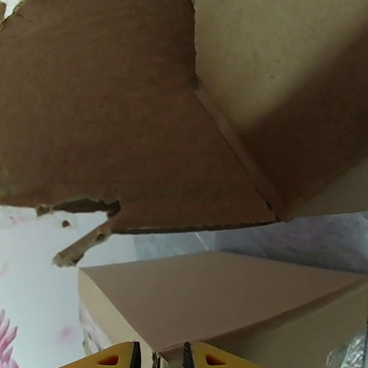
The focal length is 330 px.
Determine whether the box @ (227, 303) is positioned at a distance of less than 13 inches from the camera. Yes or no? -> yes
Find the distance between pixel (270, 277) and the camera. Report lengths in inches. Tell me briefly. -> Pixel (270, 277) lies at roughly 8.7 inches from the camera.
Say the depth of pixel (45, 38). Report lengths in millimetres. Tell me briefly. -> Along the camera's viewing axis, pixel (45, 38) is 67 millimetres out.
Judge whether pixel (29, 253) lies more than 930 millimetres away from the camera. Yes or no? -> no
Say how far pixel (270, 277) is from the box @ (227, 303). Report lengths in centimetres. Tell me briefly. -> The estimated distance from the box @ (227, 303) to pixel (270, 277) is 6.0 centimetres.
